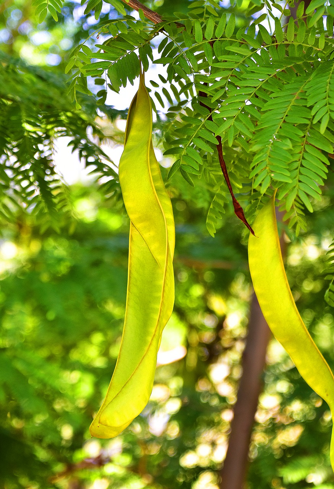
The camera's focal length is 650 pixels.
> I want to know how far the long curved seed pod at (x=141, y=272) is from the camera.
Approx. 36.8 centimetres
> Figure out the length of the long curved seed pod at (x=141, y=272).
Approx. 20.0 centimetres
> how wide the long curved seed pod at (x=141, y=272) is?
Approx. 2.4 centimetres
